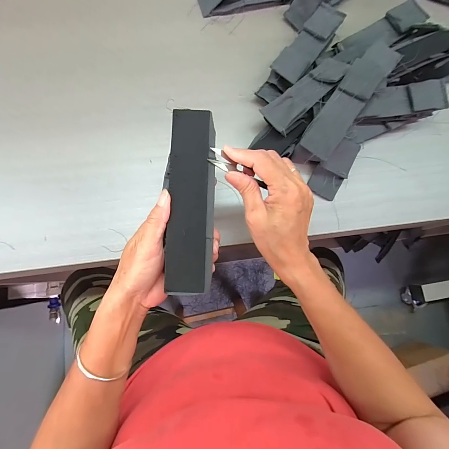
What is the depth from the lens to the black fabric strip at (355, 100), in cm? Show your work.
Opposite edges: (387, 45), (311, 153)
Real span parallel to the image plane ~ 18.5 cm
Span in the image = sqrt((387 - 311)**2 + (153 - 45)**2) = 132 px
Focal length ~ 270 px
Depth = focal length * real span / span in the image = 270 * 18.5 / 132 = 37.8 cm
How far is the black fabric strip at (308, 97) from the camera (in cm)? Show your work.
Opposite edges: (271, 125), (337, 60)
Real span parallel to the image plane ~ 13.2 cm
Span in the image = sqrt((337 - 271)**2 + (125 - 60)**2) = 93 px
Depth = focal length * real span / span in the image = 270 * 13.2 / 93 = 38.3 cm
